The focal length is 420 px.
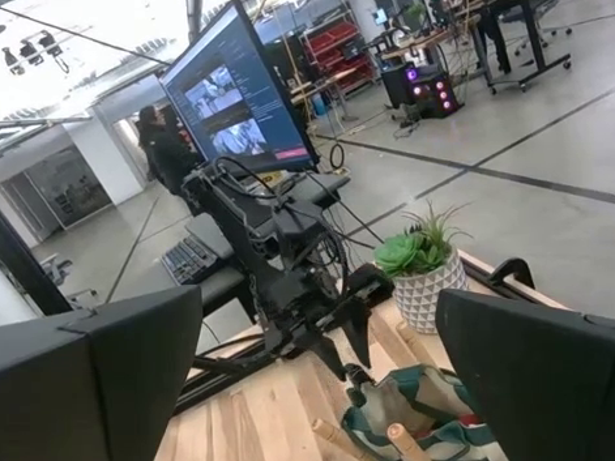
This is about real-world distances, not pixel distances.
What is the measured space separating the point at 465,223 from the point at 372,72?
134.28 inches

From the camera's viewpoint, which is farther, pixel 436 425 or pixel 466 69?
pixel 466 69

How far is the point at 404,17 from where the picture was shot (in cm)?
504.5

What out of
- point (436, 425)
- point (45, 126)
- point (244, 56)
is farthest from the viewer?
point (45, 126)

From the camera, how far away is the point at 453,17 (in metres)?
4.839

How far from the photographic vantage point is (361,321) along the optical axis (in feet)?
1.756

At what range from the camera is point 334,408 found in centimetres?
70.2

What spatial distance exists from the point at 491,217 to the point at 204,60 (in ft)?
7.094

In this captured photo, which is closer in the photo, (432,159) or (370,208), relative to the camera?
(370,208)

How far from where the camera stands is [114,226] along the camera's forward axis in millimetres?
4899

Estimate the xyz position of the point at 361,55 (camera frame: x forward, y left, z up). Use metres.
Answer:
(5.418, -0.670, 2.214)

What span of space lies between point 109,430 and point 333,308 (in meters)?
0.481

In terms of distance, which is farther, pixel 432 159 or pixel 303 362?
pixel 432 159

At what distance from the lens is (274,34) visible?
4.985 metres

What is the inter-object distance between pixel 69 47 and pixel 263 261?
4765mm

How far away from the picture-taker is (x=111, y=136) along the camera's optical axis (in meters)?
4.842

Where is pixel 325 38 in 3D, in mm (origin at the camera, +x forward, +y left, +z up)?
(5219, -218, 2352)

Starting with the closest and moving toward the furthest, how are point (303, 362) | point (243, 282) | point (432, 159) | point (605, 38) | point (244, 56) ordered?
point (303, 362) → point (244, 56) → point (243, 282) → point (432, 159) → point (605, 38)

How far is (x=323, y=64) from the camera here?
5.309m

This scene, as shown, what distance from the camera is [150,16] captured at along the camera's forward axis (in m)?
4.457

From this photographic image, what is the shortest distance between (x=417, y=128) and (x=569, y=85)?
60.31 inches

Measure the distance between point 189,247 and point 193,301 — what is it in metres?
1.460

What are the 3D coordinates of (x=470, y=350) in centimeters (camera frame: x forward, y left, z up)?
(9.3, -3.5, -2.6)
